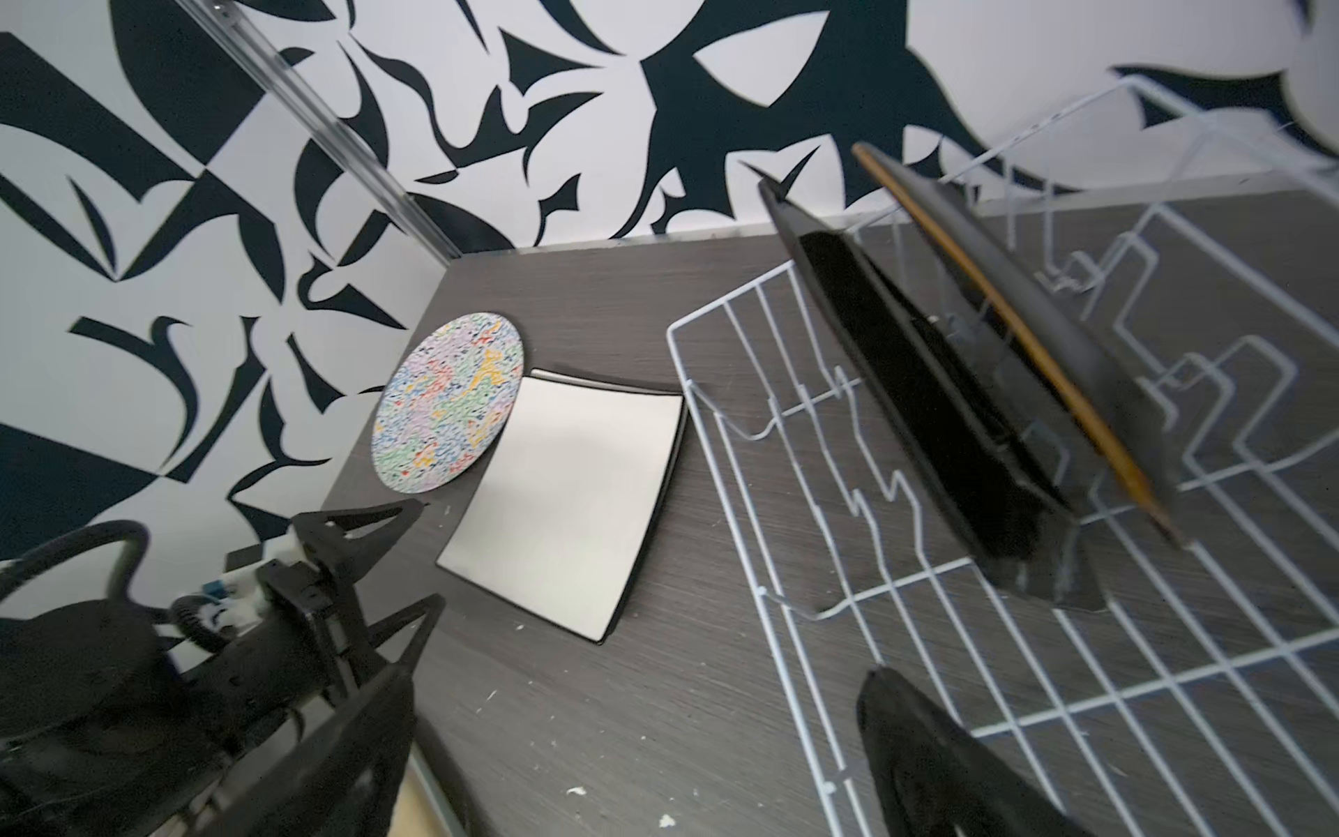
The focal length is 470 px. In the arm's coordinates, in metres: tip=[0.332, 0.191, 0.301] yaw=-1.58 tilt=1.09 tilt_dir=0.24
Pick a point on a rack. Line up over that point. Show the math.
Rack: at (1160, 710)
Going straight down, the gripper lands at: (822, 726)
Offset right in the image ≈ 0.175 m
Offset up in the image ≈ 0.004 m
Image right, in the arm's axes = (cos(yaw), sin(yaw)) = (cos(-1.58), sin(-1.58)) = (-0.009, -1.000)
Image up, in the arm's axes = (-sin(yaw), cos(yaw)) = (1.000, -0.009)
Move = offset right × image right + offset up × image up = 0.175 × (-0.009, -1.000) + 0.004 × (1.000, -0.009) = (0.002, -0.175) m
Target = tip + move = (0.332, 0.191) + (0.002, -0.175) = (0.334, 0.016) m
Distance to move = √(0.002² + (-0.175)²) = 0.175 m
Lined up already (within 0.02 m)? 0.175 ≥ 0.02, so no
